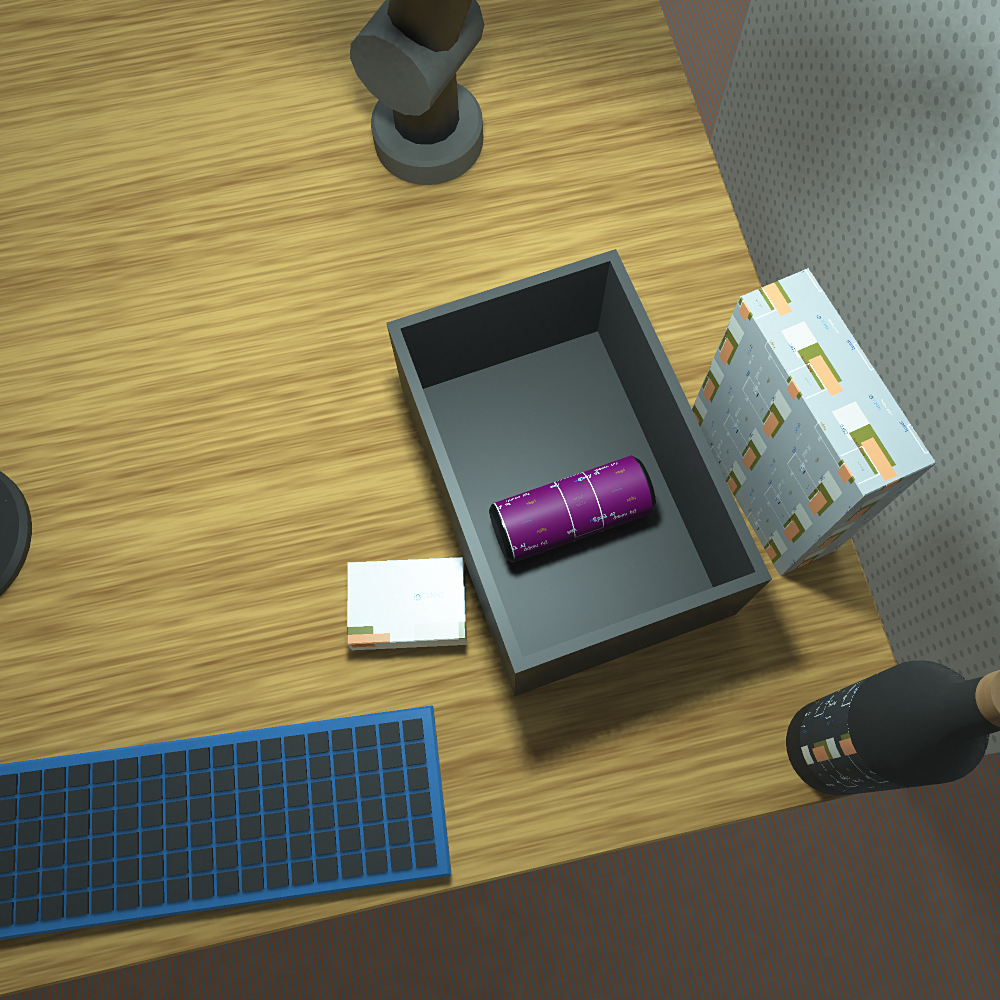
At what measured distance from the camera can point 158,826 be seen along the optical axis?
2.450 feet

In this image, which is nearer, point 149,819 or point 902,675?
point 902,675

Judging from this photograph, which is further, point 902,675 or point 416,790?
point 416,790

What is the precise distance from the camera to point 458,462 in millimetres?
857

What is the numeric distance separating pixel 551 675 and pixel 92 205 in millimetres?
653

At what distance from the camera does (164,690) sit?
795 millimetres

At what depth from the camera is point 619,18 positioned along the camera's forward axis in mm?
1028

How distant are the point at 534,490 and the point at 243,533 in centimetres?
25.9

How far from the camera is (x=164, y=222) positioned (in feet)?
3.11

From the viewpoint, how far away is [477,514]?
84.1 centimetres

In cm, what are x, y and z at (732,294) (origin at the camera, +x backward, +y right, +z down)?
(-91.5, 22.2, -19.6)

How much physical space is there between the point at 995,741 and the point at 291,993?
1.13 meters

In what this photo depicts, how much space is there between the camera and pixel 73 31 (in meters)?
1.03

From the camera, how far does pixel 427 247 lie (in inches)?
36.82

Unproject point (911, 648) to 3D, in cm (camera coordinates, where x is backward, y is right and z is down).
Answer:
(-148.3, 63.7, 23.0)

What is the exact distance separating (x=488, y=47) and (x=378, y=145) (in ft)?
0.62

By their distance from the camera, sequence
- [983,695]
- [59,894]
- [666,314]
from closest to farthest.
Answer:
1. [983,695]
2. [59,894]
3. [666,314]
